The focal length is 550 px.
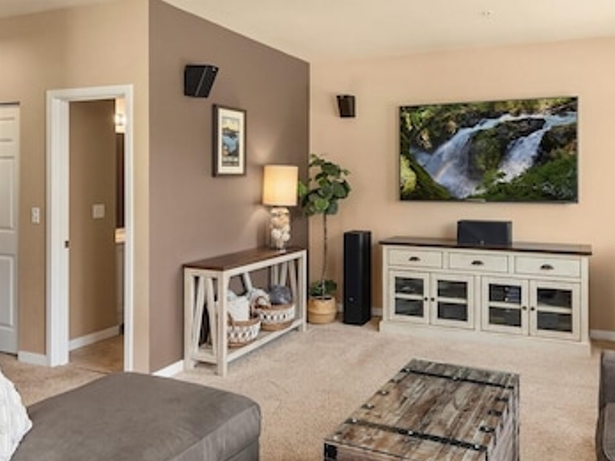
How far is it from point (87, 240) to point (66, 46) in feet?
4.99

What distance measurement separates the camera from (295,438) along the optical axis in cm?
292

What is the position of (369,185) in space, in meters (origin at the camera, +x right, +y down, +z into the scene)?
(0.63, -0.46, 5.54)

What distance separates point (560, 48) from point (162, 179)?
349 centimetres

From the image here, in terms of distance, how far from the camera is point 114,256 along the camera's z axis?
493 cm

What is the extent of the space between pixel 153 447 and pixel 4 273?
3.16 meters

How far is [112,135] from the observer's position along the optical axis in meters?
4.80

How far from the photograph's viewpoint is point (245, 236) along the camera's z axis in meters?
4.82

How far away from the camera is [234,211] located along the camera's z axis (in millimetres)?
4662

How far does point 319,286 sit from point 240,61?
7.33ft

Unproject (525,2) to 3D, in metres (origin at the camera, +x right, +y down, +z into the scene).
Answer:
(1.51, -1.57, 3.66)

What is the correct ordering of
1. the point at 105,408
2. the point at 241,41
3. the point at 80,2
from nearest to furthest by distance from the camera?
the point at 105,408, the point at 80,2, the point at 241,41

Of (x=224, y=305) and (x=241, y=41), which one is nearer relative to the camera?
(x=224, y=305)

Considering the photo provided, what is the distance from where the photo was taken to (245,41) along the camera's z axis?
4.67 meters

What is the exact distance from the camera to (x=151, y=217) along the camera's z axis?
3797mm

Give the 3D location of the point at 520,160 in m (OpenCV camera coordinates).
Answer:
(1.90, -0.63, 4.79)

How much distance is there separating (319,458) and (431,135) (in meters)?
3.32

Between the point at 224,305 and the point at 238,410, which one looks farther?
the point at 224,305

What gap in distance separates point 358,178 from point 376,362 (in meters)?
2.09

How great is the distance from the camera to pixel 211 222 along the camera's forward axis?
4.40 metres

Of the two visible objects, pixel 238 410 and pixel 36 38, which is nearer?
pixel 238 410

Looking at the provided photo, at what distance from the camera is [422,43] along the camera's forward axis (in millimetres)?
4823

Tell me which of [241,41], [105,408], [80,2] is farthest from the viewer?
[241,41]
